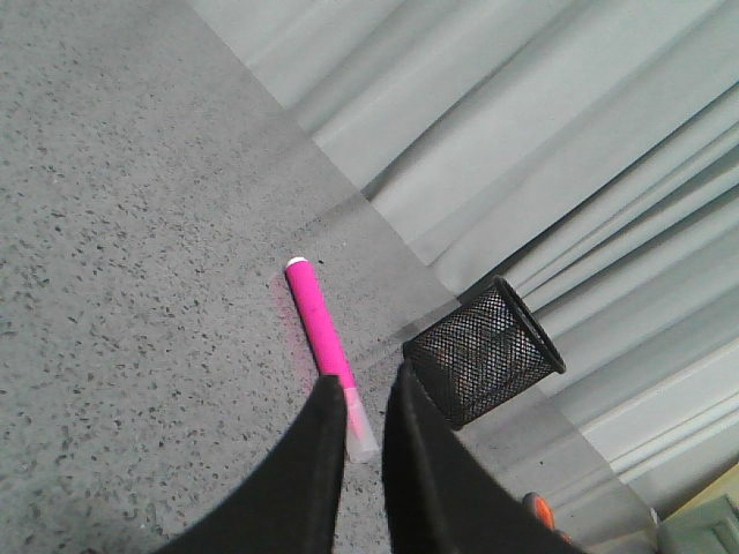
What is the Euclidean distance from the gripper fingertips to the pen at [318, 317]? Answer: ~210 mm
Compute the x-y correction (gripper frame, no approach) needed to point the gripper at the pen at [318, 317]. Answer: left: 27 mm, down: 76 mm
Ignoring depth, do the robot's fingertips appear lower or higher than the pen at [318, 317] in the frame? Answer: lower
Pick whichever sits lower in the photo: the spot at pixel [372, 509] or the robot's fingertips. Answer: the spot at pixel [372, 509]
